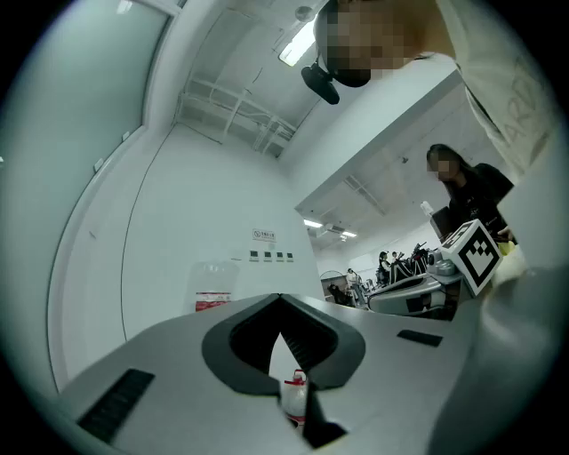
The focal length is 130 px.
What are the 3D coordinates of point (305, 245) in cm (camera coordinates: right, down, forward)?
(28.0, 23.3, 174.9)

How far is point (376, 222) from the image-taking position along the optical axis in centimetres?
525.1

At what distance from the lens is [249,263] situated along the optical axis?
3.650 feet

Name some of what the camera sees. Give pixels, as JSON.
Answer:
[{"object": "red-capped bottle", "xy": [295, 395]}]

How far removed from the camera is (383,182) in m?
3.76

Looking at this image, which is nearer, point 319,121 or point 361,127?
point 361,127

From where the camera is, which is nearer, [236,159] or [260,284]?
[260,284]

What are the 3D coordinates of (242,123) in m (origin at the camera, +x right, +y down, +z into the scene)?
(-0.764, -1.904, 2.011)

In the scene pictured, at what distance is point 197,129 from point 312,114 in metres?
1.91

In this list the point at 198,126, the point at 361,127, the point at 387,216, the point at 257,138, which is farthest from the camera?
the point at 387,216

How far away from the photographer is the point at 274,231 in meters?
1.52

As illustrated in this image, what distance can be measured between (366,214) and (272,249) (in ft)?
17.26

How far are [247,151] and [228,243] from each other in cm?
186.8

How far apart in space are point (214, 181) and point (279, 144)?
190.5 cm

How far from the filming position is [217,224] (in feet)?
3.60

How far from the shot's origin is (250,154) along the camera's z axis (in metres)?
2.17

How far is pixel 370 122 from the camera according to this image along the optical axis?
1.10 metres

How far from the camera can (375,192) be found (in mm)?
4140
